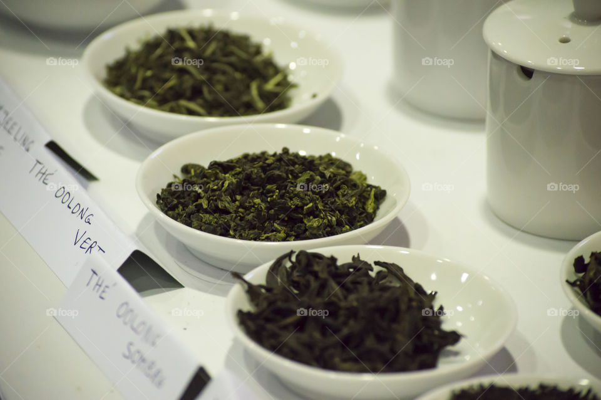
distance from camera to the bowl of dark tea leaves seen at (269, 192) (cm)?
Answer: 41.0 centimetres.
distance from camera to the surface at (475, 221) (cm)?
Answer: 43.0 centimetres.
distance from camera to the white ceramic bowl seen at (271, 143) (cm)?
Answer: 45.6 centimetres.
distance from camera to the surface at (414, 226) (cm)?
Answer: 43.0 centimetres.
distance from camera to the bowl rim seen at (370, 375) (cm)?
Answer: 32.1 centimetres.
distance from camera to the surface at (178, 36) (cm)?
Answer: 53.8 centimetres.
